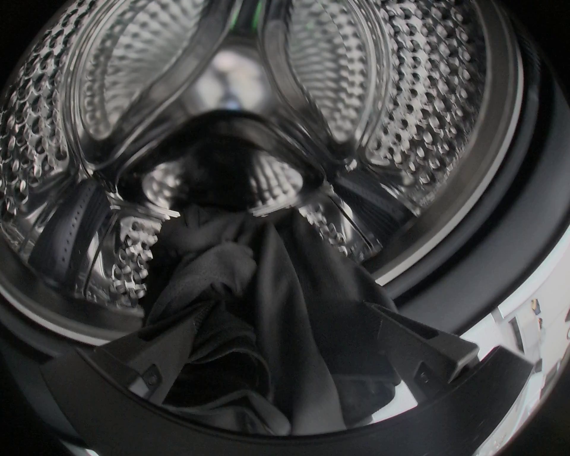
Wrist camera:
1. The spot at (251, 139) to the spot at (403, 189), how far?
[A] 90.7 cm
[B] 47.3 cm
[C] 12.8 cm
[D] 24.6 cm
[D]
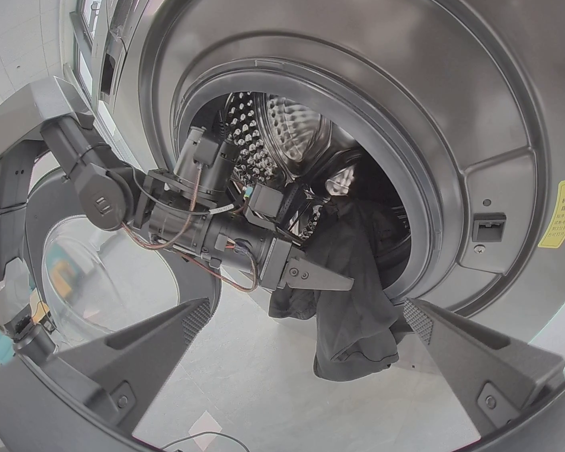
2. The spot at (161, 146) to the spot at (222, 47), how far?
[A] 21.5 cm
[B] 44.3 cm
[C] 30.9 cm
[A]
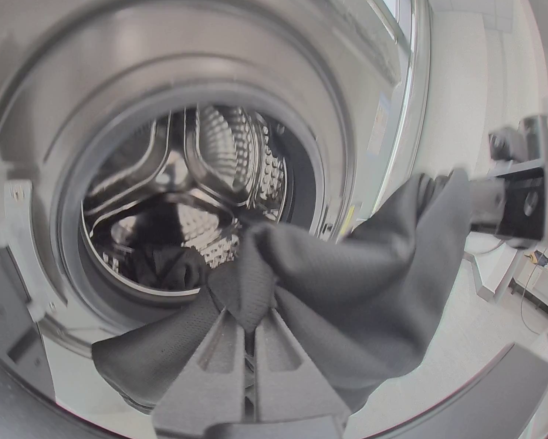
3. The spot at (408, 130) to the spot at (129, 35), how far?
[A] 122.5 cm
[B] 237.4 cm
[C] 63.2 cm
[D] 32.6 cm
[B]
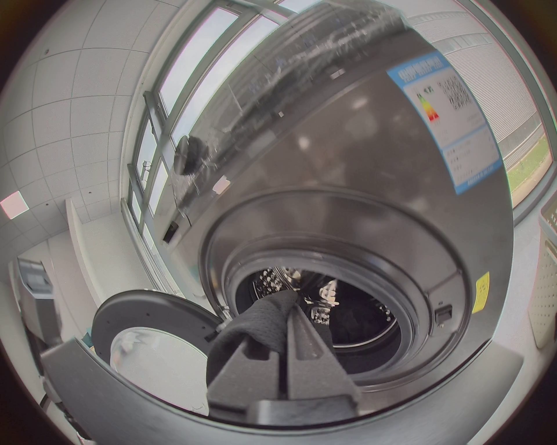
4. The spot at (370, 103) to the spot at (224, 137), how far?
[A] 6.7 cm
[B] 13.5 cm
[B]
